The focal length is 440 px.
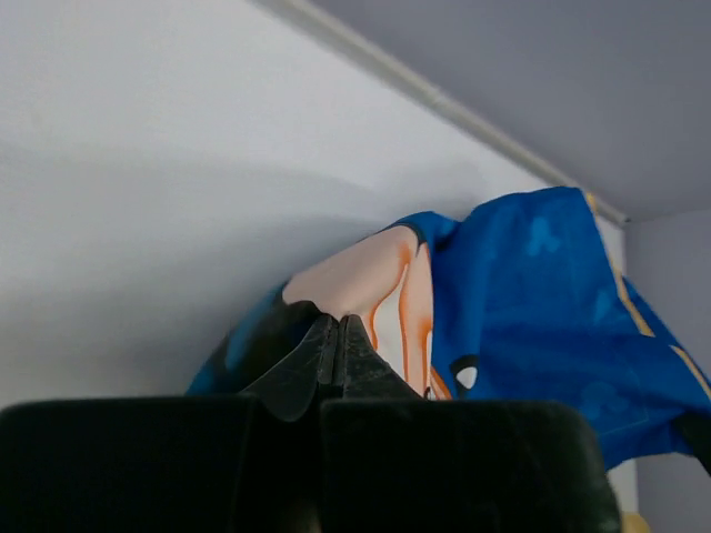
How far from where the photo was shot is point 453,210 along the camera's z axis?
45.5 cm

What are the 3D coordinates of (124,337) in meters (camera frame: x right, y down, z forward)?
(-0.131, 0.036, 0.241)

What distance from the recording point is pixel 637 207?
0.726 meters

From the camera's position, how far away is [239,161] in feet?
0.989

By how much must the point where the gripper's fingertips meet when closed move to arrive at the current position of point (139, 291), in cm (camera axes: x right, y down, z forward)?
(-12.1, -0.5, 10.0)

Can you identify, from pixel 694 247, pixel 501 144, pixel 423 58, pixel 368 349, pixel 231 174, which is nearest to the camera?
pixel 368 349

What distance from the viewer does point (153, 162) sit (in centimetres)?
26.4

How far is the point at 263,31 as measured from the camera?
1.081 feet

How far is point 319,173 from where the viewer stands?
0.345 meters

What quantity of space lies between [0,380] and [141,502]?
238mm

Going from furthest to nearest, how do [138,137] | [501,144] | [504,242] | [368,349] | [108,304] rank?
[501,144] → [504,242] → [138,137] → [108,304] → [368,349]

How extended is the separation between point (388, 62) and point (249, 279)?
263mm

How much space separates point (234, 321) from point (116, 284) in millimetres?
74

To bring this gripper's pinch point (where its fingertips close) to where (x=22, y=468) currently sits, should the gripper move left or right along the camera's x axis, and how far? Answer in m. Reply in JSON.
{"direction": "left", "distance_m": 0.018}

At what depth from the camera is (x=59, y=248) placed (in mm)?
227

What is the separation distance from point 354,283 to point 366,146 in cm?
23.7

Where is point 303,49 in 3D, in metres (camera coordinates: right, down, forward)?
(-0.045, -0.183, 0.353)

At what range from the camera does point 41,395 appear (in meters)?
0.214

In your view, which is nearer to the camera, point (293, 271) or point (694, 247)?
point (293, 271)

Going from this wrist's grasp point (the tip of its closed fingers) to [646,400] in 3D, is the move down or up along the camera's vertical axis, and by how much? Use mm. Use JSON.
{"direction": "down", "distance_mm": 82}

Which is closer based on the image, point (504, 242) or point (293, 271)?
point (293, 271)

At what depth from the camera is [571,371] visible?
348 mm

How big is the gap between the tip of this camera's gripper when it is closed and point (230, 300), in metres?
0.156

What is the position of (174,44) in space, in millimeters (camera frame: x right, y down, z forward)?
(-120, -149, 282)

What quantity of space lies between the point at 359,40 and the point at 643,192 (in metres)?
0.531

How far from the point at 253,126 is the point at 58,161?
12.7cm

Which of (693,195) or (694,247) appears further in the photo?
(694,247)
